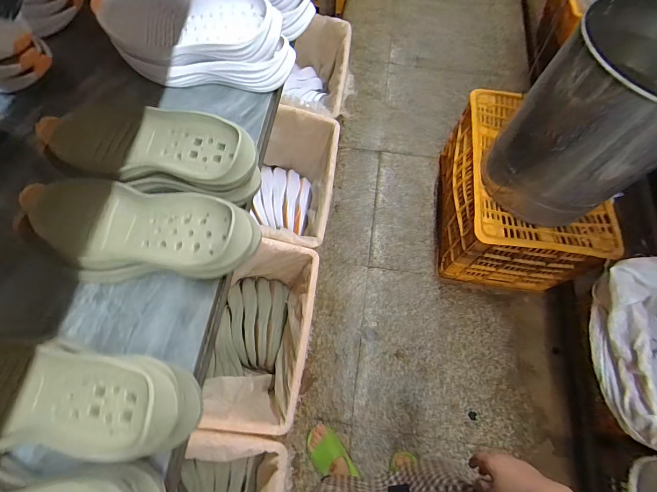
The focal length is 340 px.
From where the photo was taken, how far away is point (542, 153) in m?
0.944

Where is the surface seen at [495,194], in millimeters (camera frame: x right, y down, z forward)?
(560, -174, 1135)

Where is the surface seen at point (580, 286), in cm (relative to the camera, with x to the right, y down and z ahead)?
(88.3, 14.0, 118.4)

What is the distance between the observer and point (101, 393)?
330 millimetres

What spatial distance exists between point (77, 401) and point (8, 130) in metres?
0.473

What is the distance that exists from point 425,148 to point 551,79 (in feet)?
2.821

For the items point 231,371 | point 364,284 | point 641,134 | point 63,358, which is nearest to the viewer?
point 63,358

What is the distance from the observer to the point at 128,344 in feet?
1.367

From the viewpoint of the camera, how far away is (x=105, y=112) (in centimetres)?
50.8

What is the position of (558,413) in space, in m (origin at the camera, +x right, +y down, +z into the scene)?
(0.850, 0.622, 1.251)

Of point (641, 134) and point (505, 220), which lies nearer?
point (641, 134)

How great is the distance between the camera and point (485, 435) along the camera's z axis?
1221mm

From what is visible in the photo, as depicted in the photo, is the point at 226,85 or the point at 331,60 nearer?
the point at 226,85

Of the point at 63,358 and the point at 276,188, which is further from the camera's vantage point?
the point at 276,188

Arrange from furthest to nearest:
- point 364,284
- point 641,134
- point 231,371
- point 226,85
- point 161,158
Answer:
point 364,284 > point 231,371 > point 641,134 > point 226,85 > point 161,158

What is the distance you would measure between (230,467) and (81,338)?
75.8 centimetres

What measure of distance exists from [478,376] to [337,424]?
0.573m

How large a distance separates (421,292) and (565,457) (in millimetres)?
739

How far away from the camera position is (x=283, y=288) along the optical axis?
122.9 centimetres

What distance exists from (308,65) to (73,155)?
4.132 ft

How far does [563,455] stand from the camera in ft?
3.882

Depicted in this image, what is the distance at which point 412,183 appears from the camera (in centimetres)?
163.8

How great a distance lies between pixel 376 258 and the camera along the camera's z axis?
1.495 m
